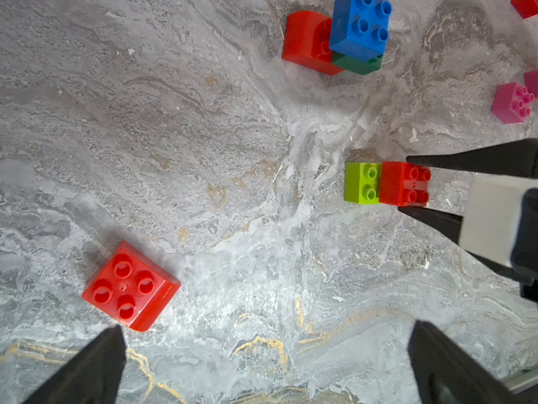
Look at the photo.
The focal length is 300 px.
Query: If the camera image is displayed rotated a half-turn, which side, left or right, would the pink brick seen at (511, 103) be on relative to the blue brick seen at (361, 13)?
(a) right
(b) left
Result: (b) left
Query: If this photo were mirrored side-to-side, on which side of centre would the pink brick seen at (511, 103) be: left or right?
(a) left
(b) right
Result: (a) left
Query: From the wrist camera's view, which side of the blue brick seen at (361, 13) faces away from the gripper: left or right?
(a) left
(b) right
Result: (b) right
